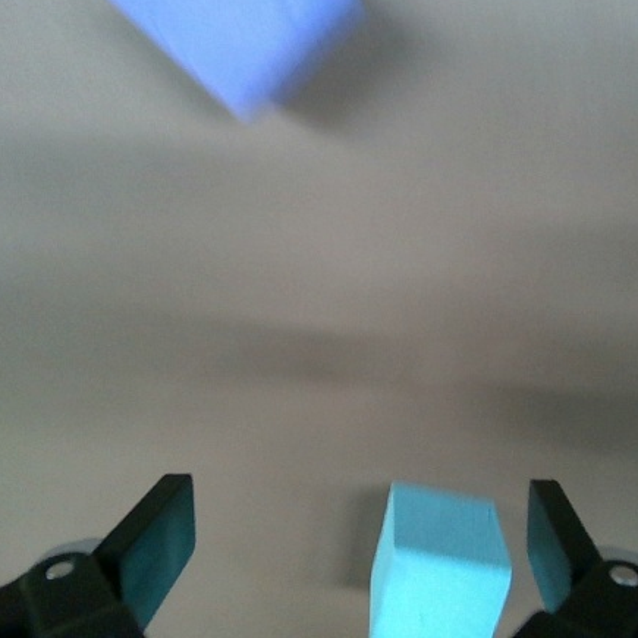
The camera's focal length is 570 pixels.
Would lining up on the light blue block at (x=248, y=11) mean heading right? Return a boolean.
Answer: False
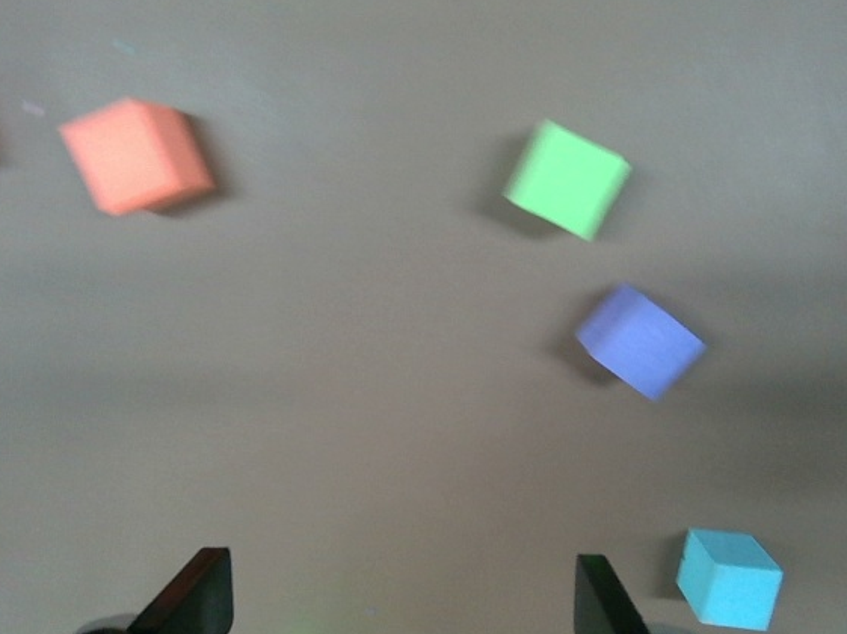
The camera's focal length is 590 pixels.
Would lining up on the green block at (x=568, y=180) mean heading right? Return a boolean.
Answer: True
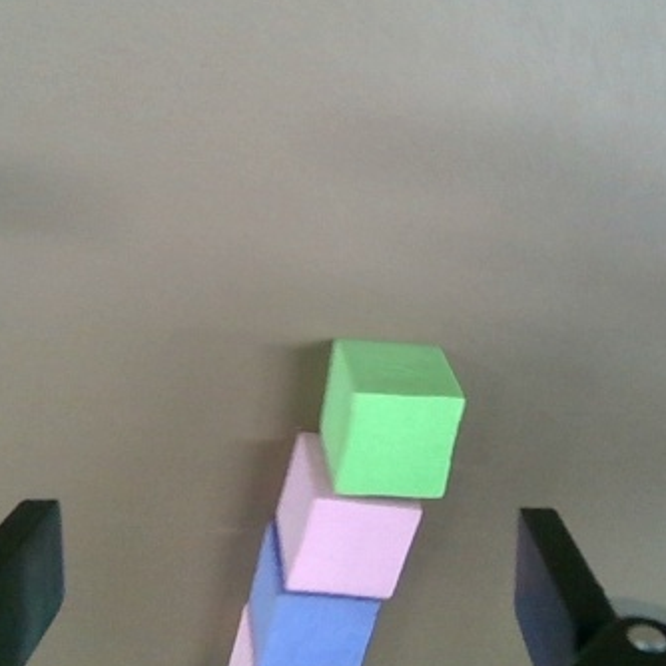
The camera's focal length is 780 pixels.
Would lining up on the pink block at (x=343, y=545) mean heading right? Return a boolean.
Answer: True
